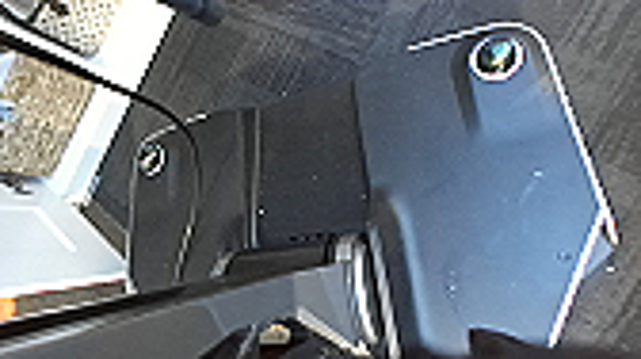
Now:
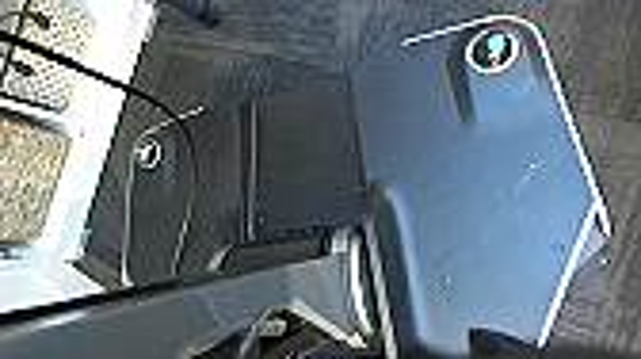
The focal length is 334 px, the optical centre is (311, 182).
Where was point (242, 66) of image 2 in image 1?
[275, 46]
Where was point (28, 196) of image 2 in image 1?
[47, 135]
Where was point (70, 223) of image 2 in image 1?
[83, 168]
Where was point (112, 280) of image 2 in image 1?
[116, 234]
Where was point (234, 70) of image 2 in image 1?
[267, 48]
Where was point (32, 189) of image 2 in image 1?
[50, 129]
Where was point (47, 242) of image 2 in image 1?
[58, 183]
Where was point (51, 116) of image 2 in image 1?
[79, 60]
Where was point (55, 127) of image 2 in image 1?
[81, 72]
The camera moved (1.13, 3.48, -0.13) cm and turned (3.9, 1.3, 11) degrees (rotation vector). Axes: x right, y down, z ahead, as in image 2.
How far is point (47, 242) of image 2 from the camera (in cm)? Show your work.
Same point in image 1: (58, 183)
Lens distortion: small
Without the rotation = (58, 183) rotated by (-3.9, -1.3, -11) degrees = (51, 256)
Shift in y = 256 - 242 = 14 px
Pixels from centre = 256 - 182 = 74 px
Depth = (focal length × move down - pixels from centre × move ahead) / shift = (334 × 3.48 - 74 × (-0.13)) / 14 = (1162.32 - (-9.62)) / 14 = 1171.94 / 14 = 83.7 cm
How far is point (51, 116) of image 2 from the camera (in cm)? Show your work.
Same point in image 1: (79, 60)
Lens distortion: small
Without the rotation = (79, 60) rotated by (-3.9, -1.3, -11) degrees = (55, 130)
Shift in y = 130 - 116 = 14 px
Pixels from centre = 130 - 182 = -52 px
Depth = (focal length × move down - pixels from centre × move ahead) / shift = (334 × 3.48 - (-52) × (-0.13)) / 14 = (1162.32 - 6.76) / 14 = 1155.56 / 14 = 82.5 cm
